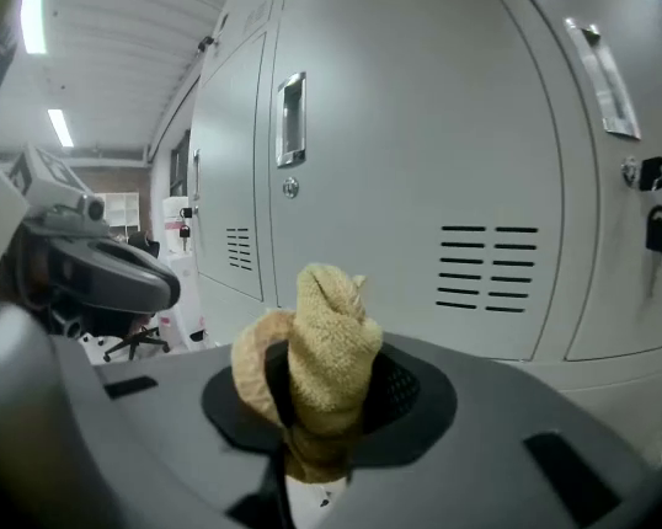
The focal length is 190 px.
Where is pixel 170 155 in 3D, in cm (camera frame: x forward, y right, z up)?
(268.9, -328.7, 209.4)

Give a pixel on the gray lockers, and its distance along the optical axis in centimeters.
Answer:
(434,115), 9.5 centimeters

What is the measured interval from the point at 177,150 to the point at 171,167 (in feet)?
1.366

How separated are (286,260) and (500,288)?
19.6 centimetres

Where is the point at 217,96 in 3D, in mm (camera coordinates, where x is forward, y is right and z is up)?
(241, -225, 316)

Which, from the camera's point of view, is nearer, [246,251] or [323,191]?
[323,191]

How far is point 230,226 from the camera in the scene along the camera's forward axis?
261 mm

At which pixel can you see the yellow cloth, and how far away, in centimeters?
[326, 342], 7.1 centimeters

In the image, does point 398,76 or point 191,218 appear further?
point 191,218

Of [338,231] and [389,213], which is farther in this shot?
[338,231]

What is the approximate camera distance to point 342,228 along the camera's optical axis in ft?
0.516

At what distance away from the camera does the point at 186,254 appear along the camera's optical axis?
1.318 m

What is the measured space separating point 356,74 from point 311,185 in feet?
0.366

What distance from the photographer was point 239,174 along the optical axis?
0.745 feet

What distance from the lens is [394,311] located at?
14.8cm

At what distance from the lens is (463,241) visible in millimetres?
108

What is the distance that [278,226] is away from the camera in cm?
20.2

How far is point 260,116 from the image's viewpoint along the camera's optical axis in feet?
0.609

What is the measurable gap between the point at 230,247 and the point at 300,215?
6.26 inches
